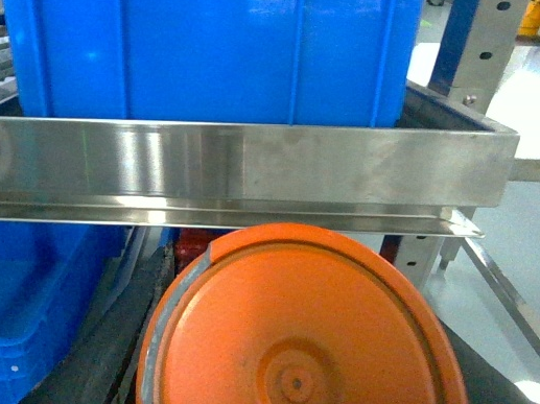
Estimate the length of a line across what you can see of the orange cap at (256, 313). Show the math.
True size ≈ 4.3 cm
Edges: (154, 313), (433, 313)
Apparent size = 433 − 154 = 279 px
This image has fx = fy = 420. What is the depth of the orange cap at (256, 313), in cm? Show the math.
Distance = focal length × true size ÷ apparent size = 420 × 4.3 ÷ 279 = 6.5 cm
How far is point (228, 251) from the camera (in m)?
0.066
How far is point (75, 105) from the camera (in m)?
0.343
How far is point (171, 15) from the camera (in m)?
0.309
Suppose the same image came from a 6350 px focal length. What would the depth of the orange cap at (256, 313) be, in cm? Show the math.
Distance = focal length × true size ÷ apparent size = 6350 × 4.3 ÷ 279 = 97.9 cm
